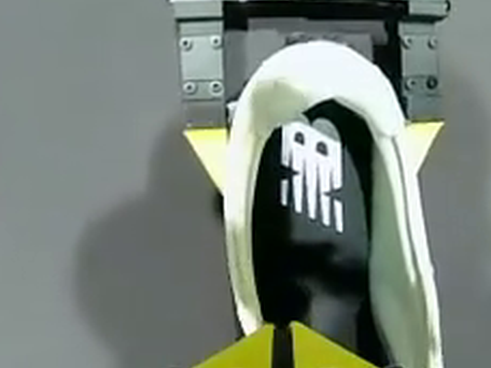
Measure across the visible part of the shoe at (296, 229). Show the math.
Actual size ≈ 7.3 cm
Edges: (226, 240), (420, 212)
Size in pixels = √((420 − 226)² + (240 − 212)²) = 196 px
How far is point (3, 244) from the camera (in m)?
0.248
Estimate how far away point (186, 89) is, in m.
0.202
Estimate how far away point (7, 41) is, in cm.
24.7
